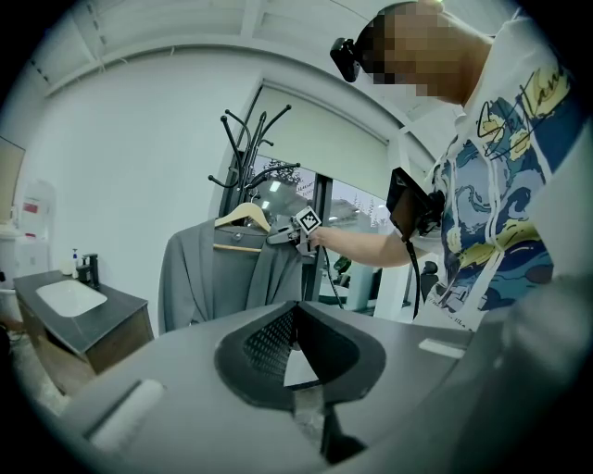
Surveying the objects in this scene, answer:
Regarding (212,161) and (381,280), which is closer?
(212,161)

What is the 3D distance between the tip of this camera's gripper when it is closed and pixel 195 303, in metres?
0.384

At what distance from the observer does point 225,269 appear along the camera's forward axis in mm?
405

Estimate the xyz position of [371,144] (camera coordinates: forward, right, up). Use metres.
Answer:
(1.173, 0.752, 0.915)

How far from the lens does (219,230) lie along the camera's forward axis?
15.78 inches

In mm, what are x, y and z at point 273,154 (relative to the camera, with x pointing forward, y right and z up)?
(891, -159, 567)

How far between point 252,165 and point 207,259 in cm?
39.5

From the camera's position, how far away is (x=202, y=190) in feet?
2.137

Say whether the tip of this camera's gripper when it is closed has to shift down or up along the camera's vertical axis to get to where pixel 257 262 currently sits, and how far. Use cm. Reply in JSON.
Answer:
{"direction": "down", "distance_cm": 4.1}

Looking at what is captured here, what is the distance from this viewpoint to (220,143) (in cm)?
68.4

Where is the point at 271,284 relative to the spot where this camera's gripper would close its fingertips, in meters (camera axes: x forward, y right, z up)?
(0.378, -0.101, -0.127)

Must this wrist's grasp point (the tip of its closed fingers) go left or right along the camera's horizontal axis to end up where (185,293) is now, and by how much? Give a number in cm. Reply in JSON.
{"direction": "left", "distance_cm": 30.6}

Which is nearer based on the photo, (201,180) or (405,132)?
(201,180)

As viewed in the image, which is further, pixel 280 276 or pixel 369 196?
pixel 369 196

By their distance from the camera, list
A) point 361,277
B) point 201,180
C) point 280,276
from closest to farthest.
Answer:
point 280,276 < point 201,180 < point 361,277

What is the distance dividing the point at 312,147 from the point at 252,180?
2.355 ft

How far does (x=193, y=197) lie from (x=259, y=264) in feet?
1.788

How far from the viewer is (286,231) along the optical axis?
490 mm

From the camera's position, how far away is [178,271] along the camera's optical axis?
0.296 metres

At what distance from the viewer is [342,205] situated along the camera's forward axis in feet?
4.022

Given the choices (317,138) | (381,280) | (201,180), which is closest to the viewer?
(201,180)

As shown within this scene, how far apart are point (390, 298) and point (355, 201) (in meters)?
0.980

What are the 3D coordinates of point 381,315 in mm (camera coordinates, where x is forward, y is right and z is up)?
(1128, 820, -778)

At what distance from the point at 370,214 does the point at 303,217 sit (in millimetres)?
1138

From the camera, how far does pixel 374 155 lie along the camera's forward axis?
3.889ft

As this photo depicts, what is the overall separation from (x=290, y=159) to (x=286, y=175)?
5.03 inches

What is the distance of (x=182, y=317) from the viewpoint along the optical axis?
28.2 cm
